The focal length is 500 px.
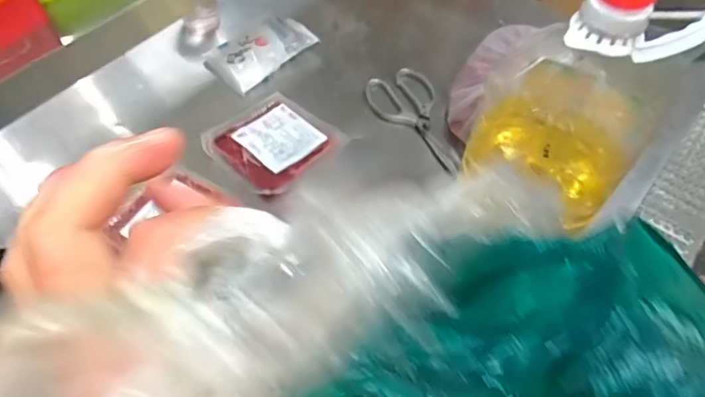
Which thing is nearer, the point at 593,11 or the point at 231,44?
the point at 593,11

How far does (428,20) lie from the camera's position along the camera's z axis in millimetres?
1025

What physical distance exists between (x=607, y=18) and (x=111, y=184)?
38.4cm

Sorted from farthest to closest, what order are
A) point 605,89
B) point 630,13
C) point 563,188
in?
point 563,188
point 605,89
point 630,13

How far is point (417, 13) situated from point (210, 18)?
16.58 inches

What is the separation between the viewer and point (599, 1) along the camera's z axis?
386mm

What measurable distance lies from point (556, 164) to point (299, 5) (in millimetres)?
603

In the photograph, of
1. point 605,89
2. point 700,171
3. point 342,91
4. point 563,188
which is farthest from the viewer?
point 700,171

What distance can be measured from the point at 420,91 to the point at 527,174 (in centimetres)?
26.1

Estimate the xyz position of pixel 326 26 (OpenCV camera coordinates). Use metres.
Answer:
(-0.048, -0.313, 0.904)

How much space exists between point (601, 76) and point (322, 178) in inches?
14.46

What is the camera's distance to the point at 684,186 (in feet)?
5.99

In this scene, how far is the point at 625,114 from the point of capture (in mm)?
535

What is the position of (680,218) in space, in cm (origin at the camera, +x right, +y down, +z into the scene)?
(115.8, 7.1, 175.6)

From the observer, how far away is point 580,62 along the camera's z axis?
1.705ft

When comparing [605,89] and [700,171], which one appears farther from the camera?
[700,171]

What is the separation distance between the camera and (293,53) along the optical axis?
835mm

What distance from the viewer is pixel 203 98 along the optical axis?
2.710 feet

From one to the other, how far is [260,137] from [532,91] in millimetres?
373

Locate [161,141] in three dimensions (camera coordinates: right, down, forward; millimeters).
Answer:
(-60, -18, 158)

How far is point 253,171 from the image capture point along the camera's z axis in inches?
26.87

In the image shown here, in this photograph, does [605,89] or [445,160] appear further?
[445,160]

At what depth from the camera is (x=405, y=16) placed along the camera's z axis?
1048 mm
